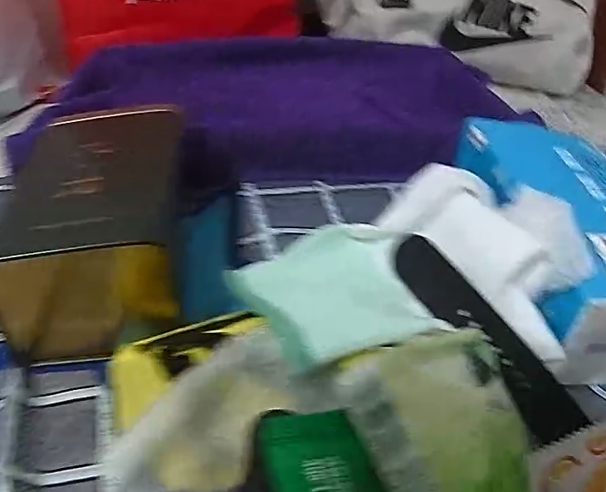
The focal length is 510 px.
What's the depth to the mint cloth at pixel (334, 297)? (in cm)
18.8
Which is closer to the camera if you compare the purple towel at pixel (276, 97) and the blue tissue pack at pixel (590, 223)?
blue tissue pack
depth of the green wipes pack at pixel (432, 445)
(in cm)
13.2
Could you estimate how far the dark gold tin at pixel (85, 223) is from the camera? (in cm)
17.5
Where along the depth axis is pixel (543, 275), counting from the camera? (in cm)
18.0
Say the depth of pixel (301, 383). (in cm)
16.4
closest to cam between pixel (600, 207) and pixel (529, 114)?
pixel (600, 207)
Are the camera and pixel (124, 330) separated by more than 30 centimetres? Answer yes or no.
no
